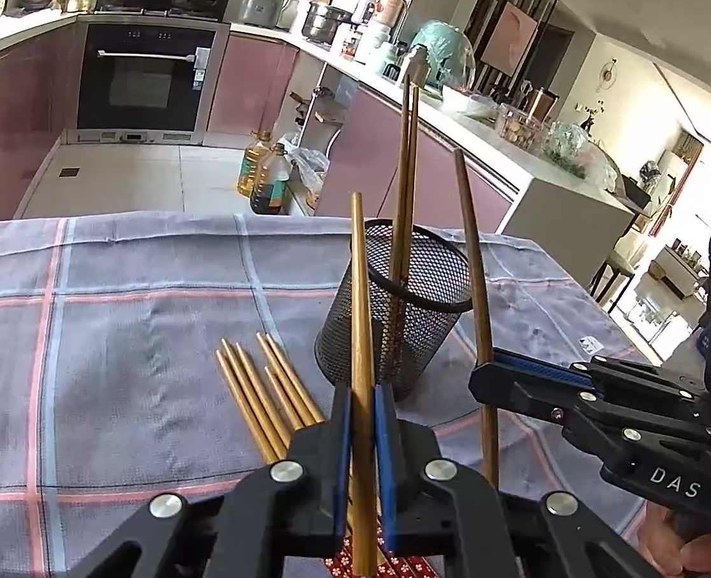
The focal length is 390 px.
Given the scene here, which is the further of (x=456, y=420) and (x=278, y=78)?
(x=278, y=78)

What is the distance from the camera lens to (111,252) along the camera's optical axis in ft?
0.893

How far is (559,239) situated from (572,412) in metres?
0.857

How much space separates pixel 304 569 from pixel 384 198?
106.7 cm

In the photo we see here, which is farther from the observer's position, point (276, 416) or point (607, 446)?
point (276, 416)

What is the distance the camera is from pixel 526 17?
9.285 ft

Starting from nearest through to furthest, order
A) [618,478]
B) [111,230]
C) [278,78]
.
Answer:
[618,478]
[111,230]
[278,78]

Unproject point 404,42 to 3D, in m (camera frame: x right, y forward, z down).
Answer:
(0.224, 1.547, -1.135)

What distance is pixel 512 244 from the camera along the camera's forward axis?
560mm

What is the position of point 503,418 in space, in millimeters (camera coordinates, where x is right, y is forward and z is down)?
(117, 284, 102)

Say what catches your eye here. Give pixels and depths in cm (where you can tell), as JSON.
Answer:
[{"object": "oven", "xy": [143, 74], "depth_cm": 170.4}, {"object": "chopstick", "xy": [362, 329], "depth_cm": 13.9}, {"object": "dark stick", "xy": [478, 297]}]

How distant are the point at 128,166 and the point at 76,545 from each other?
2091 mm

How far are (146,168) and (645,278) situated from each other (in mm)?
4883

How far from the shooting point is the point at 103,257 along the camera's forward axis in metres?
0.266

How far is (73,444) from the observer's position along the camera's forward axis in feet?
0.519

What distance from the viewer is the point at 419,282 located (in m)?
0.275

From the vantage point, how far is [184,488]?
171 mm

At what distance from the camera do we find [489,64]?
3.111m
